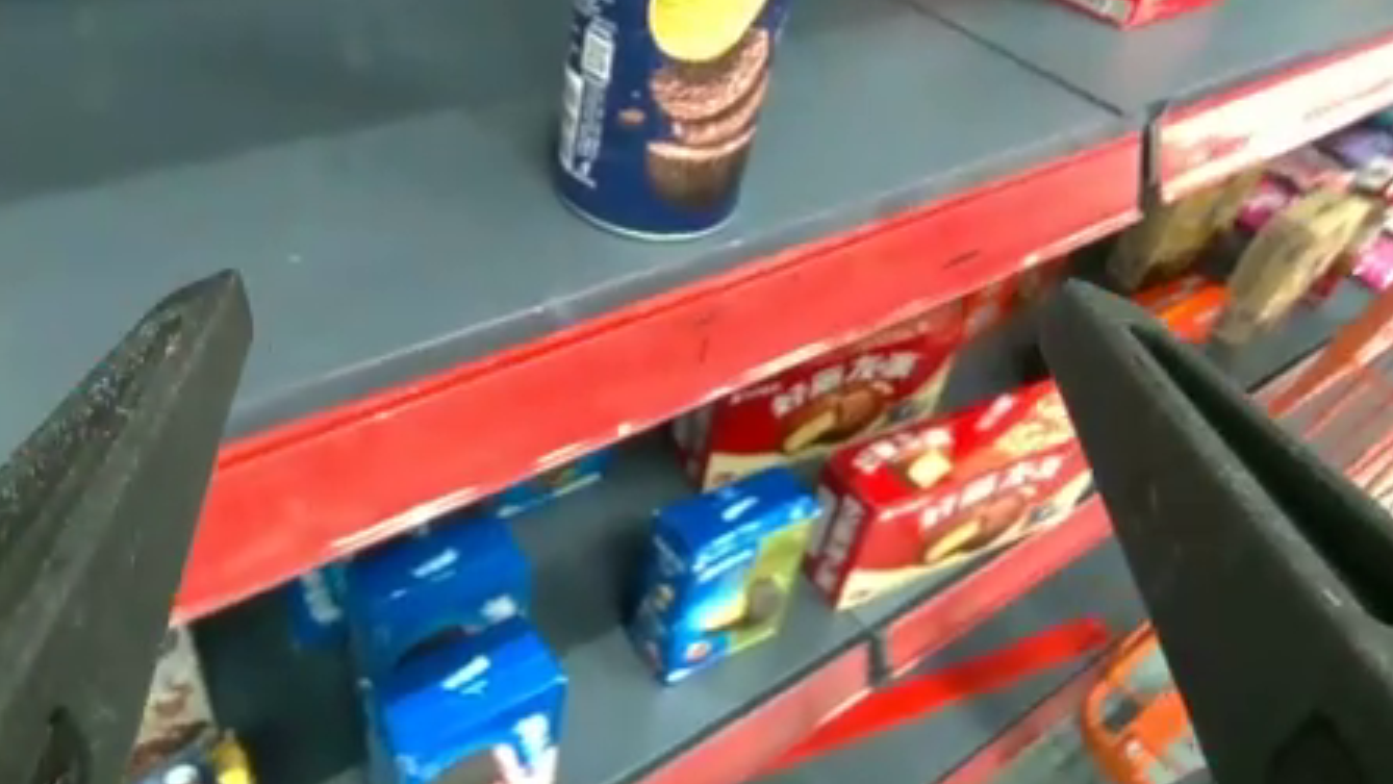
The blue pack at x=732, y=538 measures 118 mm across.
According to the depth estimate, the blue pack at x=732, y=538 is 602 mm from the camera.
